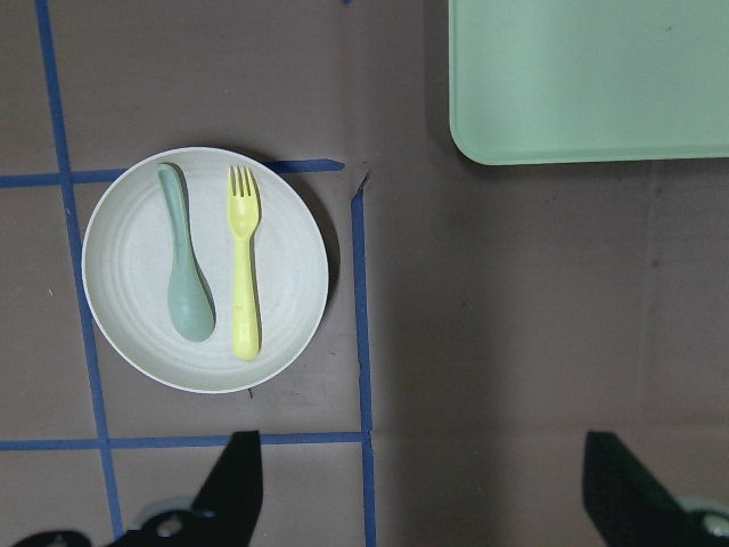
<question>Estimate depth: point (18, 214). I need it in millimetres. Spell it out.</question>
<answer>Four hundred fifty-eight millimetres</answer>
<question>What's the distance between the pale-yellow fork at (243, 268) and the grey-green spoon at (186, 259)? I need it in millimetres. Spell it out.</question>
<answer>Fifty-one millimetres</answer>
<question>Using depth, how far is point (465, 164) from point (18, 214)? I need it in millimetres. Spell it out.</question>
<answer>Three hundred eighty-nine millimetres</answer>
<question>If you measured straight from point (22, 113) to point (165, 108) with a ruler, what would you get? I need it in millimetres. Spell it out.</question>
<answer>One hundred twenty-two millimetres</answer>
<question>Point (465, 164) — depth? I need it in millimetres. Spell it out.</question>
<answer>Four hundred forty-four millimetres</answer>
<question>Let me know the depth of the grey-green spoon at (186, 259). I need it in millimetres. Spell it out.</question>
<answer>Four hundred sixty millimetres</answer>
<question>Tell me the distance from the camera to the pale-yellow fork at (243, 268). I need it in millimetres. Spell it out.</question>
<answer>Four hundred fifty-six millimetres</answer>
